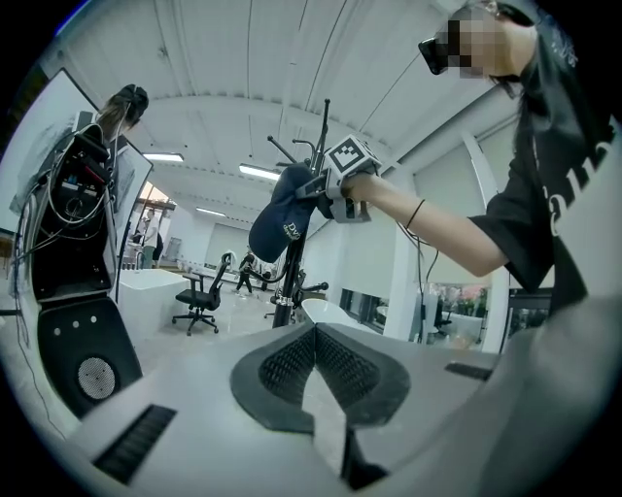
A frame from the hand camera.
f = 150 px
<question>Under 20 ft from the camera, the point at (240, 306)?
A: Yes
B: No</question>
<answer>A</answer>
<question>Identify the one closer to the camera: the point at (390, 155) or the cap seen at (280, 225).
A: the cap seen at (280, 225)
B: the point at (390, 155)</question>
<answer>A</answer>
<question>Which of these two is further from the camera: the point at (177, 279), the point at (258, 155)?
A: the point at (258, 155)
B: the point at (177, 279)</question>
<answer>A</answer>
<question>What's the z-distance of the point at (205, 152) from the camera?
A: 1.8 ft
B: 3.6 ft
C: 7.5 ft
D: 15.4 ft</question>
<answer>C</answer>
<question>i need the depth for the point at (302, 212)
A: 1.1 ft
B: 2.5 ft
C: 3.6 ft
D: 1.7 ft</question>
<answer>A</answer>
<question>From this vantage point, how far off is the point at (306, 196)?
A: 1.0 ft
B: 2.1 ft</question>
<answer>A</answer>
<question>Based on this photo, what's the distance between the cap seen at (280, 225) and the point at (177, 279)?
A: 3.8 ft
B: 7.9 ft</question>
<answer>B</answer>
